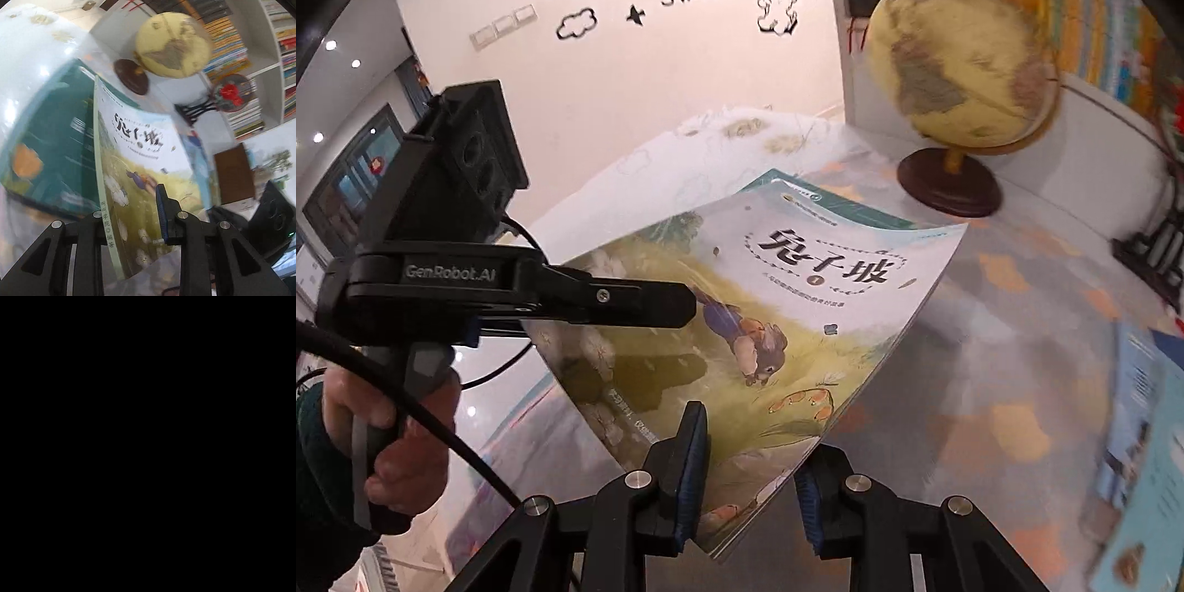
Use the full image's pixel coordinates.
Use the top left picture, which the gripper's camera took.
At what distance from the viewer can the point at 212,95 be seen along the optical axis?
1.704 feet

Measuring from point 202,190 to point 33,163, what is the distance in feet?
1.580

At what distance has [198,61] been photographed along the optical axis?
0.255 meters

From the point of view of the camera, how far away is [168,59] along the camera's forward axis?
0.831ft

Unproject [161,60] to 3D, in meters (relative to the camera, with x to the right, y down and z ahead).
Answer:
(0.030, -0.191, 0.259)

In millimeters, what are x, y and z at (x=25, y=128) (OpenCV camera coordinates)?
(-153, -26, 125)

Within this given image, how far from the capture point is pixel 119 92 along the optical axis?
30.4 centimetres

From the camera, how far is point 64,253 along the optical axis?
0.046 m

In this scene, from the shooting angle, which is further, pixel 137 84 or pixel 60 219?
pixel 137 84

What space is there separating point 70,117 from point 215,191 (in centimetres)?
65.9

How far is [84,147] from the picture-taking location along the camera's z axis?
0.608 feet

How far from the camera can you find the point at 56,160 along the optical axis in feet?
0.481

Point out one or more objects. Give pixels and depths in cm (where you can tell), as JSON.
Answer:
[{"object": "rabbit book", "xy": [142, 159]}, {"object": "green book", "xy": [51, 141], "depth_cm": 14.9}]

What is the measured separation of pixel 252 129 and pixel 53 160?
3.366ft

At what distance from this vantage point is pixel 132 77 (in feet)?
1.158

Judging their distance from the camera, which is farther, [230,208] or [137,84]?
[230,208]

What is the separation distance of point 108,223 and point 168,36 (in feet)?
1.014

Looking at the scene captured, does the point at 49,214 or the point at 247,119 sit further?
the point at 247,119
